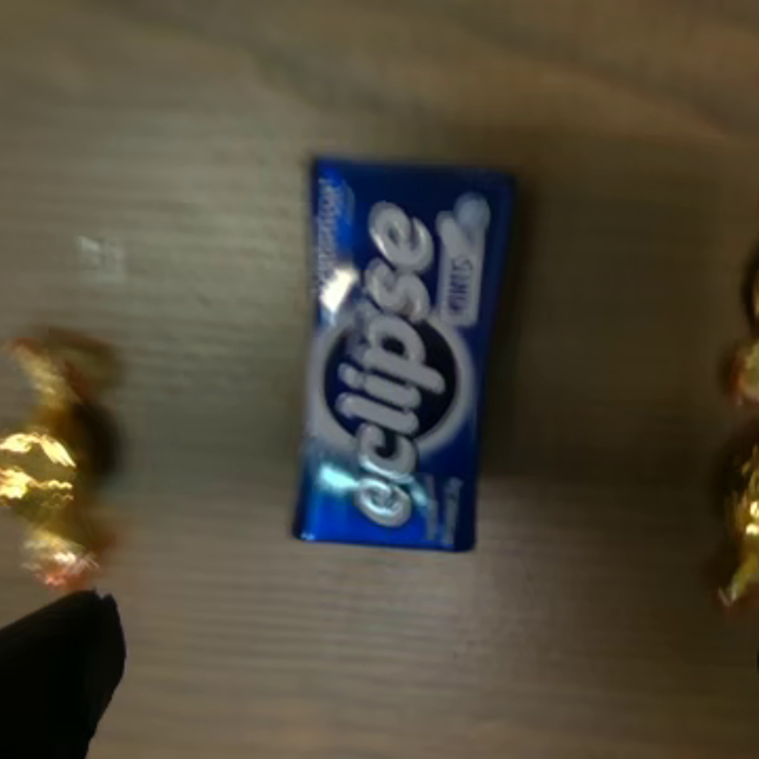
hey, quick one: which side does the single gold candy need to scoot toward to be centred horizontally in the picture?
right

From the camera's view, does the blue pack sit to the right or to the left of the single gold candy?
right

